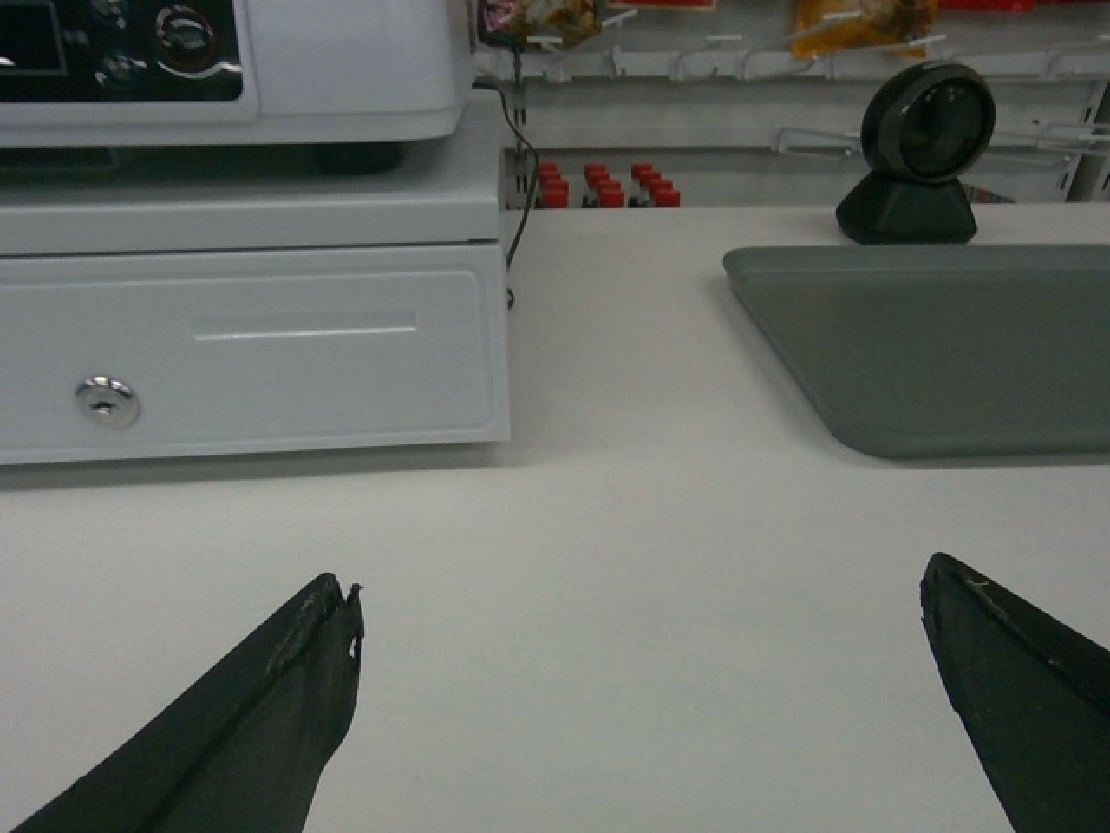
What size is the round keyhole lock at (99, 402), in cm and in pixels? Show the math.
Real size: about 2.1 cm
Endpoints: (78, 402), (139, 402)
Apparent size = 139 - 78 = 61 px
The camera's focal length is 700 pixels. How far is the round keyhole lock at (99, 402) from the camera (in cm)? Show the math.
Distance from the camera = focal length * real size / apparent size = 700 * 2.1 / 61 = 24.1 cm
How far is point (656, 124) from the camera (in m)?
1.095
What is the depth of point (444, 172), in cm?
26.3
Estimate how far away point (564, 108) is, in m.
1.083
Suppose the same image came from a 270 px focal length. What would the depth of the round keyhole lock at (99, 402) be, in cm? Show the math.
Distance from the camera = focal length * real size / apparent size = 270 * 2.1 / 61 = 9.3 cm
